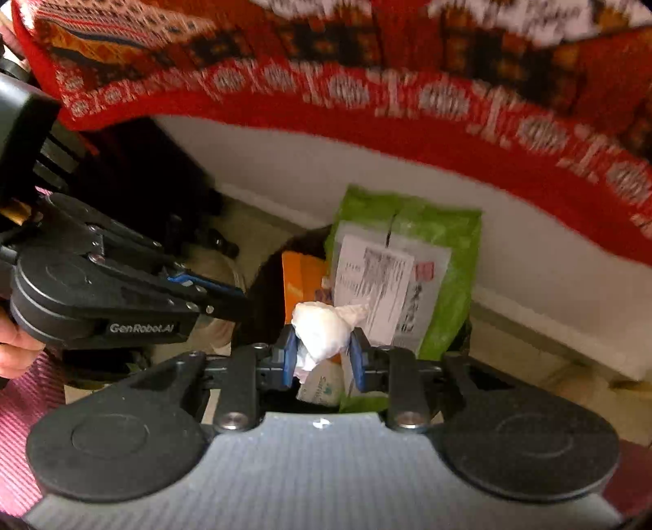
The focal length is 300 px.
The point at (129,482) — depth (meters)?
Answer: 0.033 m.
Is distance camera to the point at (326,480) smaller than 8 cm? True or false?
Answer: True.
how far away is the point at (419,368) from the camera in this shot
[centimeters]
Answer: 8.5 cm.
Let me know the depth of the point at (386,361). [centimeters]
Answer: 9.4 cm.
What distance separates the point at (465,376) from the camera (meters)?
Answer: 0.072 m.
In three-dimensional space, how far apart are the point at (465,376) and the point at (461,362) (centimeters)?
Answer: 0.9 cm.
